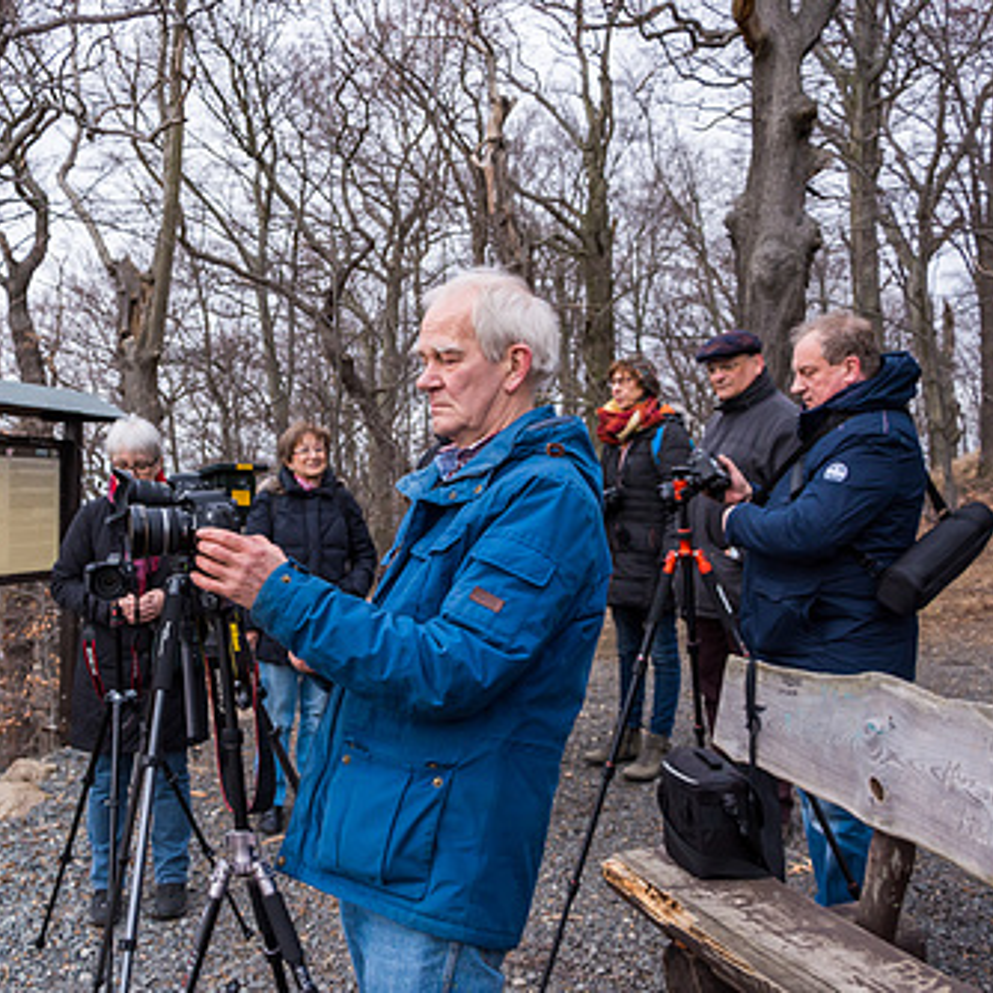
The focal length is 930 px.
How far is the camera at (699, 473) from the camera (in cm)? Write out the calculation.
Edges: (660, 485), (730, 485)
Actual size ≈ 23.6 cm
Apparent size = 730 − 660 = 70 px
Distance = focal length × actual size ÷ apparent size = 930 × 23.6 ÷ 70 = 313.5 cm
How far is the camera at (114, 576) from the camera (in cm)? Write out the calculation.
Edges: (86, 579), (136, 579)
Actual size ≈ 15.1 cm
Apparent size = 136 − 86 = 50 px
Distance = focal length × actual size ÷ apparent size = 930 × 15.1 ÷ 50 = 280.9 cm
